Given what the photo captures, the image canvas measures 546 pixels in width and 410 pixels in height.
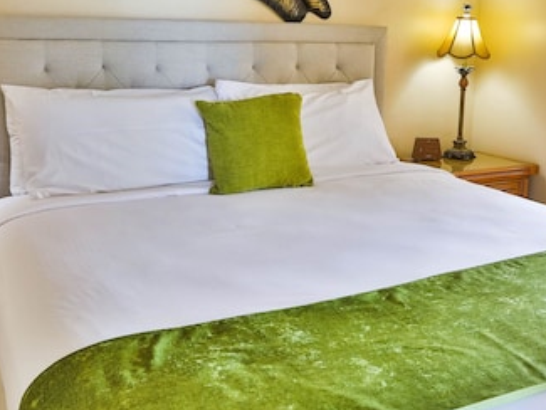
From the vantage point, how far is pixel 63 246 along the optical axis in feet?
6.34

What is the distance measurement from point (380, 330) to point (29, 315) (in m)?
0.81

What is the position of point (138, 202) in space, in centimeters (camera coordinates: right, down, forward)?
(-50, -1, 240)

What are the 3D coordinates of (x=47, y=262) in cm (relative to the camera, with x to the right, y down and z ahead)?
(-62, 16, 181)

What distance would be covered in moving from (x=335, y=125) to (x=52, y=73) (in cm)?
128

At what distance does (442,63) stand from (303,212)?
76.5 inches

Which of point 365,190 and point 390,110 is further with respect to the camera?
point 390,110

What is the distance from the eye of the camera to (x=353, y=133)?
3.04m

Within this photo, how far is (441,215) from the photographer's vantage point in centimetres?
228

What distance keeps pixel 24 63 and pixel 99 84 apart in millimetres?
320

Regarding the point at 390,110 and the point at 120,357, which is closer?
the point at 120,357

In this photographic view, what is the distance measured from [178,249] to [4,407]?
1.97 ft

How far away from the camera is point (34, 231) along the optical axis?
2.09m

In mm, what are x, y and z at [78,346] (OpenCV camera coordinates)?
(-395, 286, 1342)

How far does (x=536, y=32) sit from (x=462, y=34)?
40 cm

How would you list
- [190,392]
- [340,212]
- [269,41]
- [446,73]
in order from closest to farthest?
[190,392], [340,212], [269,41], [446,73]

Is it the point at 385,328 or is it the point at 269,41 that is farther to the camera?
the point at 269,41

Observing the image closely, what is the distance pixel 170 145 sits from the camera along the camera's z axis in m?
2.62

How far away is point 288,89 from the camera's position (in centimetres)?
302

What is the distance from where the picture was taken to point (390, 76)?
3624mm

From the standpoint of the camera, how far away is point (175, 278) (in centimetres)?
169

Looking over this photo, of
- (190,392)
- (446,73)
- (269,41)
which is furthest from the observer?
(446,73)

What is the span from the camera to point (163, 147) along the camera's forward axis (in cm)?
261
